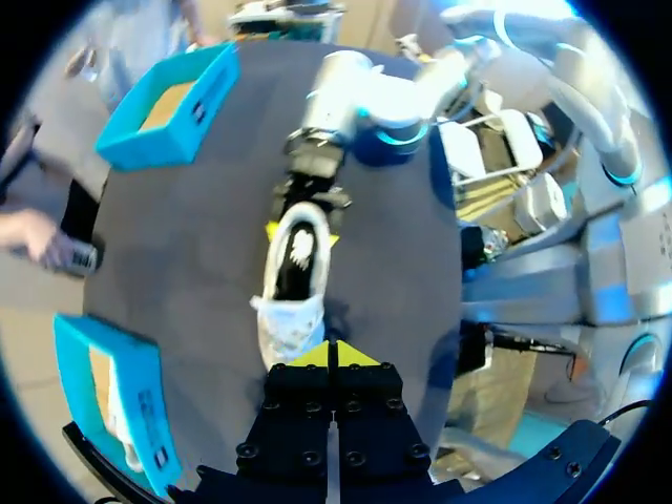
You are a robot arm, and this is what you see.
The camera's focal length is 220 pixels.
Query: Depth of the surface at 364,151 minus depth of the surface at 170,353? A rough figure will do.
Result: 145 mm
Query: Estimate how far from the lens the surface at 436,401 is. A rough figure will do.
Result: 382 mm
Query: Nearer to camera: the surface at 269,327, or the surface at 510,297?
Result: the surface at 269,327
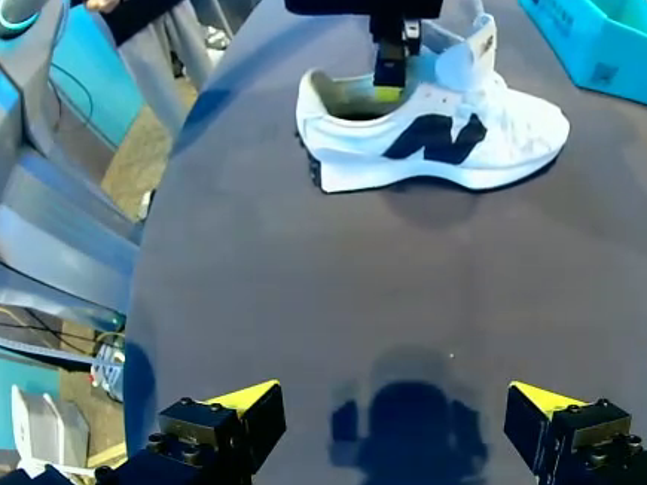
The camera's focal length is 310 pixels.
Query: Depth of the surface at 429,176 minus depth of the surface at 298,448? A rough figure will do.
Result: 74 mm
Query: Estimate how far from the lens the surface at 347,455 is. A rough figure will do.
Result: 229 mm
Query: Nearer to camera: the surface at 616,174, or the surface at 283,26?
Result: the surface at 616,174
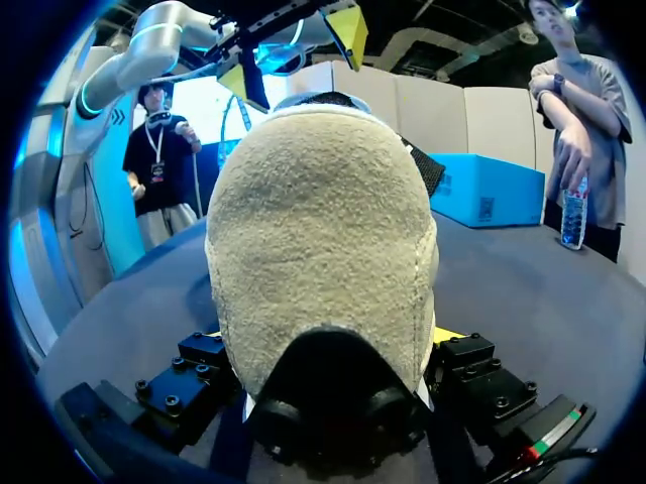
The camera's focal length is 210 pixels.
Query: Depth of the surface at 214,112 minus depth of the surface at 503,299? A rough figure will do.
Result: 1131 mm
Query: Estimate how far from the lens the surface at 433,109 is. A rough figure will do.
Result: 1688 mm
Query: Nearer to camera: the surface at 363,328, or the surface at 365,93?
Result: the surface at 363,328
